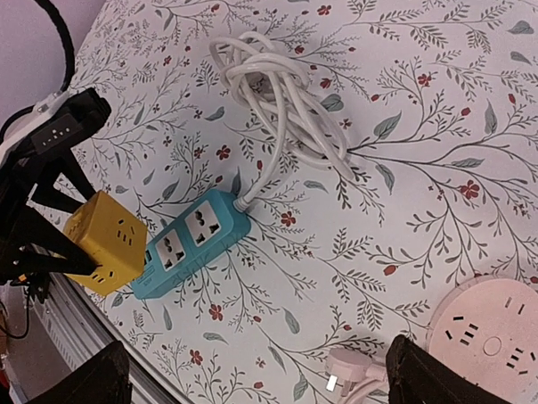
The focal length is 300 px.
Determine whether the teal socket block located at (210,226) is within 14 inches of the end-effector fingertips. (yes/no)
Yes

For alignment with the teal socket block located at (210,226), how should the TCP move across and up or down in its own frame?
Left by 1.6 inches, then down by 2.0 inches

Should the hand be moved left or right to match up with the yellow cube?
Left

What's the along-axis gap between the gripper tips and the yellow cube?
Around 5.0 inches

